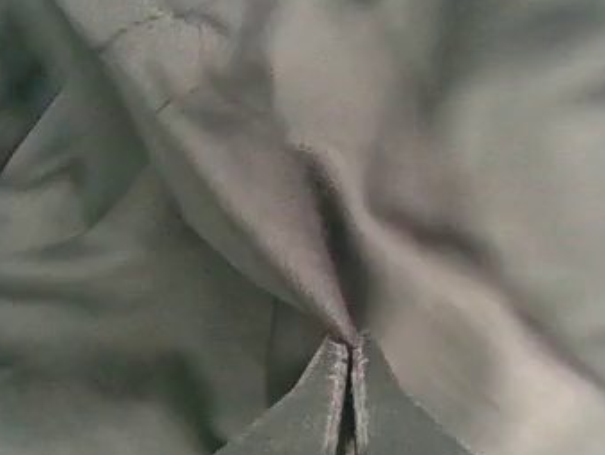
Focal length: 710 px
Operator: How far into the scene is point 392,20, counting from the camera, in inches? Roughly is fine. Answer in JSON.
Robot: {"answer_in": 8}
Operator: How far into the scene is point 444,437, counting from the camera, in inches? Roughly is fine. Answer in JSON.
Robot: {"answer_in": 3}
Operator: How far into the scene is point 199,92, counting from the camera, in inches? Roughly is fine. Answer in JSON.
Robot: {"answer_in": 7}
